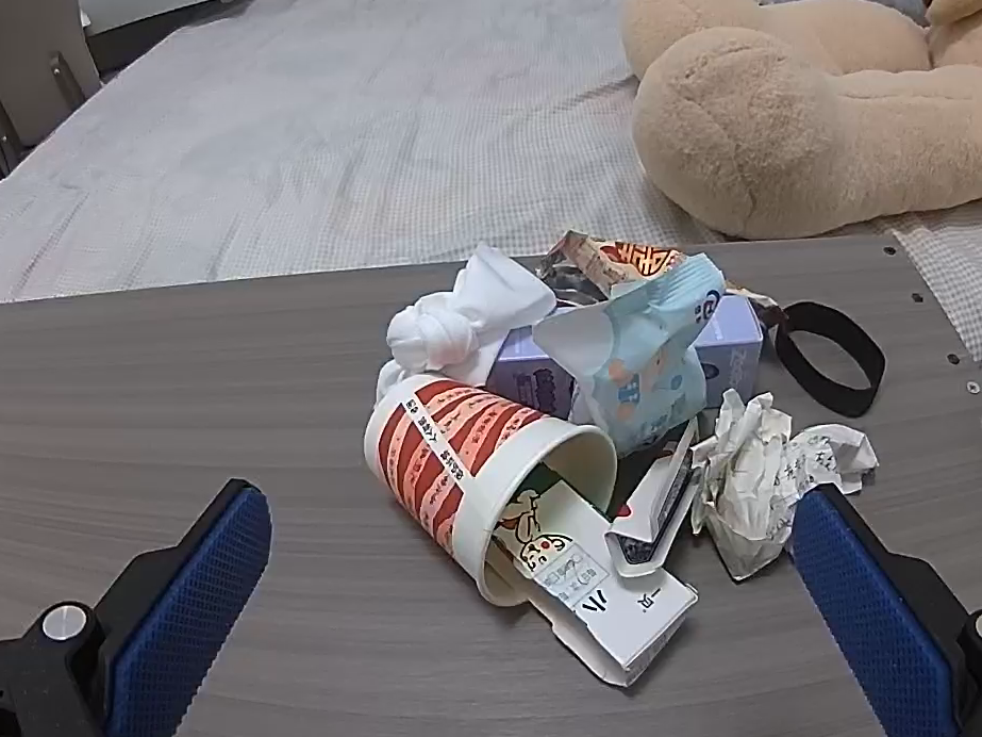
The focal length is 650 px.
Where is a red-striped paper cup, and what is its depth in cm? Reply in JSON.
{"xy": [452, 448], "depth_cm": 22.1}
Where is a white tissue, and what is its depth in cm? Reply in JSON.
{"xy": [452, 333], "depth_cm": 25.8}
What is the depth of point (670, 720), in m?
0.193
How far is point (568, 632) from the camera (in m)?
0.219
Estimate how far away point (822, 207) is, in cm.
49.2
